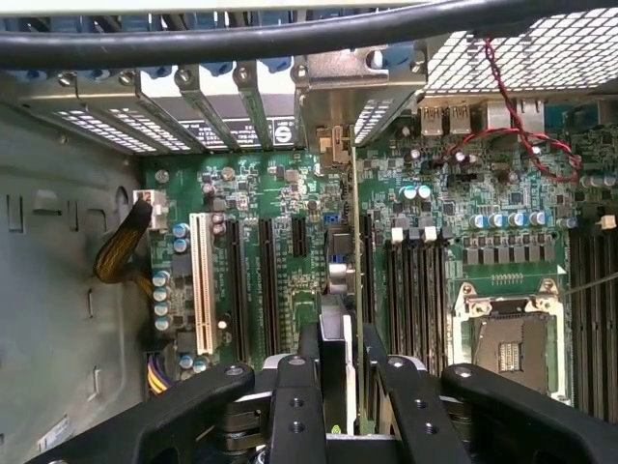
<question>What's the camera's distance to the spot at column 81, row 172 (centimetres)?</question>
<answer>18.1</answer>
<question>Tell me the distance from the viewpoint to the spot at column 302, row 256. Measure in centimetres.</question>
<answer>24.3</answer>
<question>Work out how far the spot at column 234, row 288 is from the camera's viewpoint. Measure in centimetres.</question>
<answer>23.6</answer>
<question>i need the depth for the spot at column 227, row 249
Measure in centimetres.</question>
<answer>23.8</answer>
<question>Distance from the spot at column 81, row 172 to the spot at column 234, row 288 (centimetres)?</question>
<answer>10.5</answer>
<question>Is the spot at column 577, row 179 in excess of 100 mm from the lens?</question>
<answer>Yes</answer>
